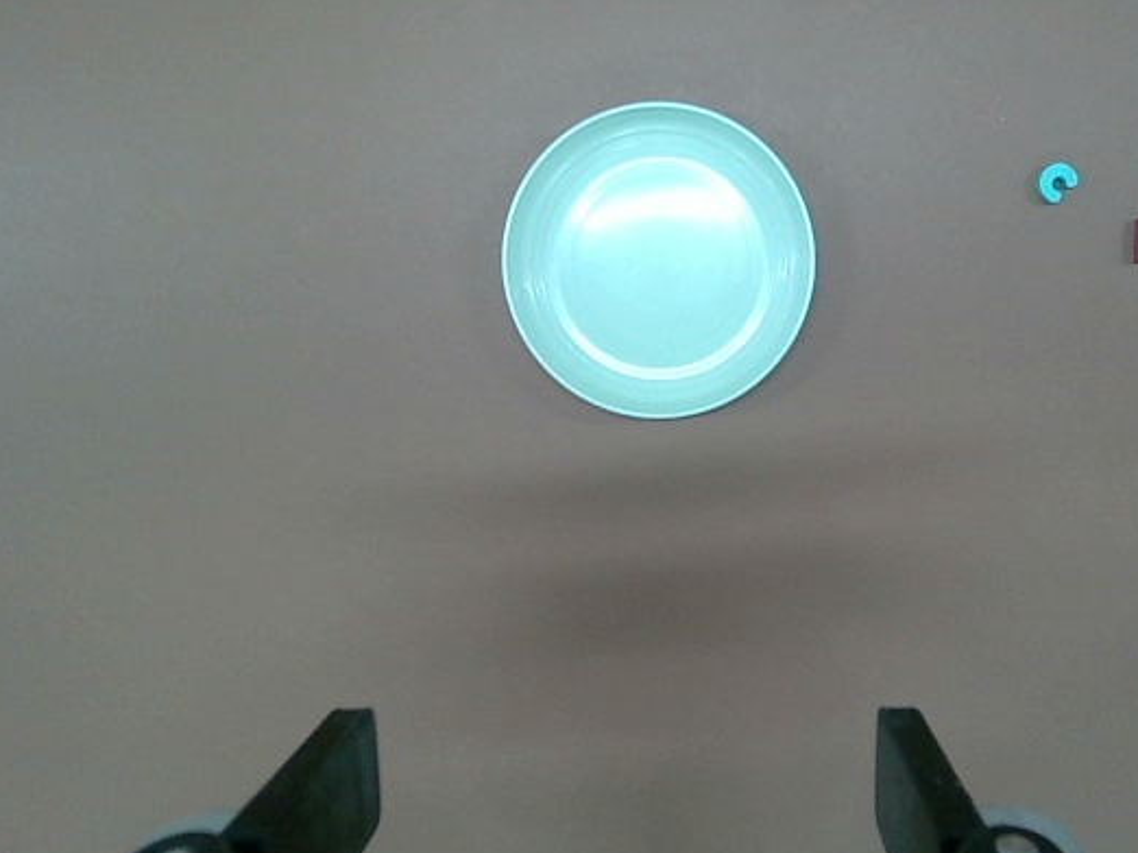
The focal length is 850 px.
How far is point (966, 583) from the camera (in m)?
0.589
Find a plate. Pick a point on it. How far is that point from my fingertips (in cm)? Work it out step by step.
Where the fingertips would meet: pixel (629, 726), depth ≈ 16.4 cm
Plate: pixel (659, 249), depth ≈ 55.0 cm
Forward = object depth − fingertip depth = 55.0 − 16.4 = 38.6 cm
Right of the fingertips ≈ -0.5 cm
Down from the fingertips ≈ -16.4 cm
Straight-line distance = √(forward² + right² + down²) = √(38.6² + (-0.5)² + (-16.4)²) = 41.9 cm
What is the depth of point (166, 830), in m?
0.622
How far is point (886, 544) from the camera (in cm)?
58.5
